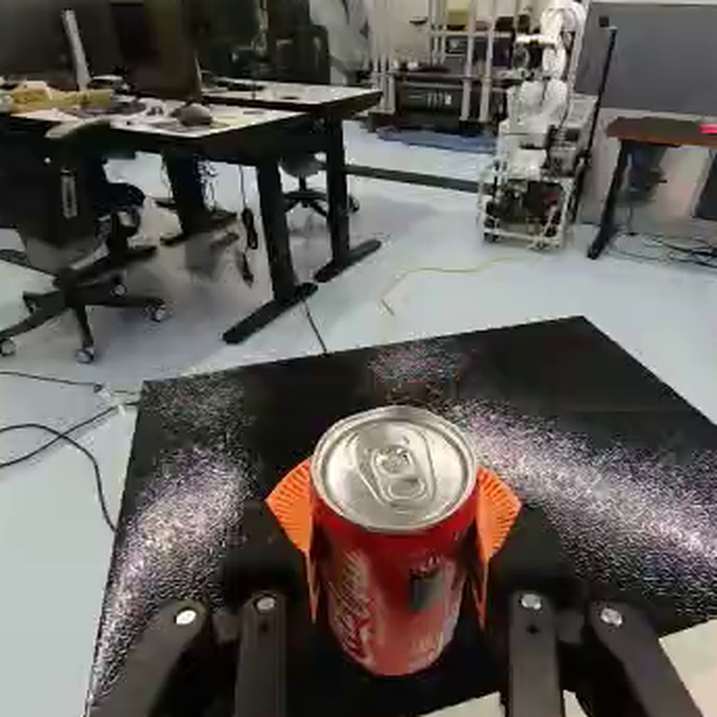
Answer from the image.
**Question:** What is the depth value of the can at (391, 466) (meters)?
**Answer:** About 0.161 meters.

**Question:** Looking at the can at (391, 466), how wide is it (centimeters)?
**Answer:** About 4.2 centimeters.

